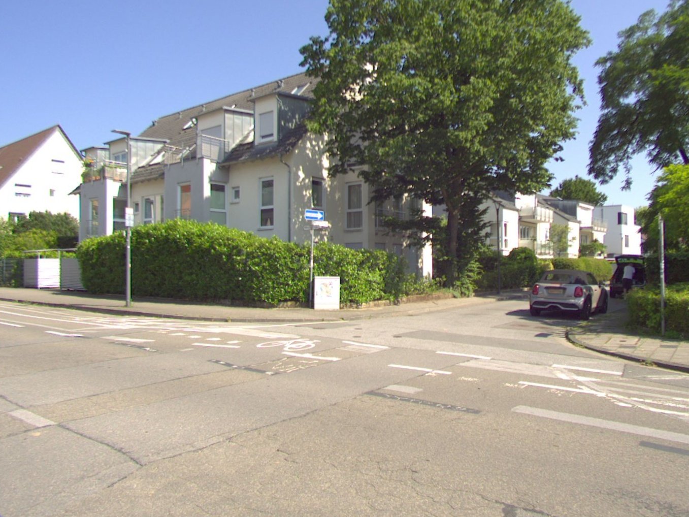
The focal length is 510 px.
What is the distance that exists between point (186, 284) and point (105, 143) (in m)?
19.2

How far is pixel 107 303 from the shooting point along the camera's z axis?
2004cm

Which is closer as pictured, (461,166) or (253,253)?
(253,253)

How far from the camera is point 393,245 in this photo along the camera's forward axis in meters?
26.1

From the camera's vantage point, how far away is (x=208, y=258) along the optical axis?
699 inches

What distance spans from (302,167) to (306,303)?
340 inches

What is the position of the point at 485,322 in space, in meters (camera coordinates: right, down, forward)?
(4.02, 1.78, 14.22)

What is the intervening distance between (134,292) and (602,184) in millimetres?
23334

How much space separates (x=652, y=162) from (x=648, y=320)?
1385 cm

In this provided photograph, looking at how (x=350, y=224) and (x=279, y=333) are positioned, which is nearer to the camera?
(x=279, y=333)

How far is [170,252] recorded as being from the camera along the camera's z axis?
62.6 ft

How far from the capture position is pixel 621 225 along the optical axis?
222 ft

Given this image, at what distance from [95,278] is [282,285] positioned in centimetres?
1116

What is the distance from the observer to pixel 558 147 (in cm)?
2022

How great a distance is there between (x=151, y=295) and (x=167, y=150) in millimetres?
14523

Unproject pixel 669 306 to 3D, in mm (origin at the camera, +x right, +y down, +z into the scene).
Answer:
(6675, 961, 9965)

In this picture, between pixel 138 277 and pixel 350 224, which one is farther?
pixel 350 224

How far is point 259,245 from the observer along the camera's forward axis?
54.9ft

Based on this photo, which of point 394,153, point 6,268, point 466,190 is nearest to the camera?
point 394,153

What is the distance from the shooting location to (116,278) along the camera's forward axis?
21.9 meters

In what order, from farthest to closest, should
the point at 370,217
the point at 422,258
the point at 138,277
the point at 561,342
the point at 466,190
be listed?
the point at 422,258 → the point at 370,217 → the point at 466,190 → the point at 138,277 → the point at 561,342

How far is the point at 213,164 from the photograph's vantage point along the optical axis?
24.9 metres

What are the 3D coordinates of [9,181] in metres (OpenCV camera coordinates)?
(-32.38, -7.32, 51.43)
